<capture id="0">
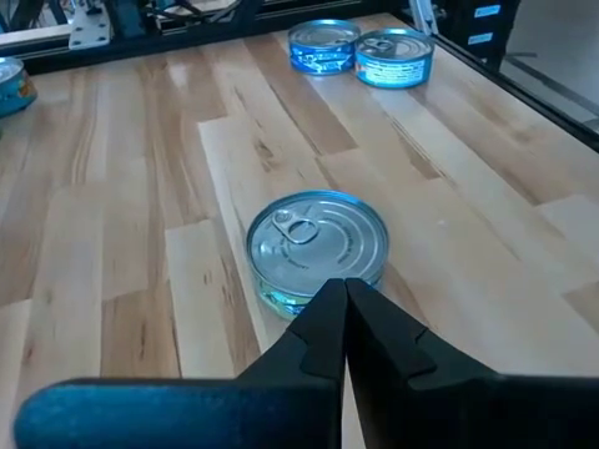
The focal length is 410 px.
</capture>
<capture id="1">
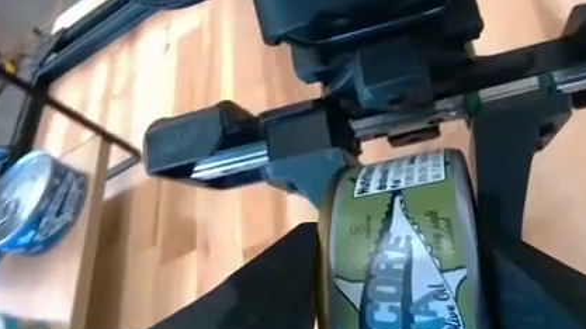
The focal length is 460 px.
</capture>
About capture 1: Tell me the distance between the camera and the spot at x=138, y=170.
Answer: Maybe 18.5 inches.
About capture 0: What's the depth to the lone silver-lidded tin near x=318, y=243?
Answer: I'd estimate 9.6 inches.
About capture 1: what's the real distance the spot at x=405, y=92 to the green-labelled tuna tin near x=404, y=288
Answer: Best guess: 2.6 inches.
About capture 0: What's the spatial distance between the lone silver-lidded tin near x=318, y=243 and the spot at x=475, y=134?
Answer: roughly 8.5 inches
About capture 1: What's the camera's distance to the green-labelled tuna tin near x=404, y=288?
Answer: Approximately 3.4 inches.
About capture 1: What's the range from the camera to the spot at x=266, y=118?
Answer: About 6.1 inches from the camera.
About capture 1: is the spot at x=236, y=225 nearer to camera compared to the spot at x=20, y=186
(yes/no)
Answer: Yes.
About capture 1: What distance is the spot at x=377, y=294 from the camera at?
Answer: Looks like 3.4 inches.
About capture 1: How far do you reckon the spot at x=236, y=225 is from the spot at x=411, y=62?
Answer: Around 9.9 inches.
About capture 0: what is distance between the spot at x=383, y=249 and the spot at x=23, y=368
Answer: Around 8.5 inches.
